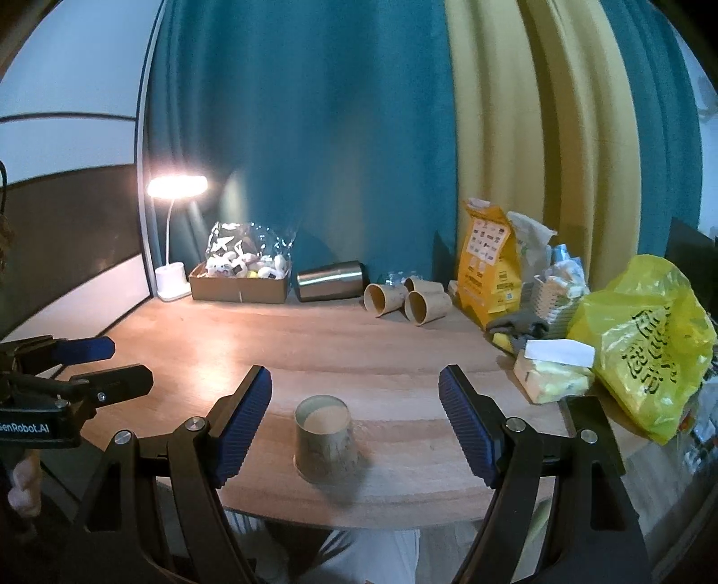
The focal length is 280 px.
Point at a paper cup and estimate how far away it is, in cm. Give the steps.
Position in the image: (425, 307)
Edge pixels: (404, 307), (450, 309)
Size in the image = sqrt((450 - 404)^2 + (309 - 307)^2) = 46 px
Real size ≈ 10.0 cm
Depth = focal length * real size / size in the image = 280 * 10.0 / 46 = 60.9 cm
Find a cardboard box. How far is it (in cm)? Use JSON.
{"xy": [265, 290], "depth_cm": 63.0}
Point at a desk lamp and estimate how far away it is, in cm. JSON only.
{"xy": [173, 286], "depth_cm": 64.2}
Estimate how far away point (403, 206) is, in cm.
66.7
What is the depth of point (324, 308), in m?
0.631
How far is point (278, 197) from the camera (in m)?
0.652
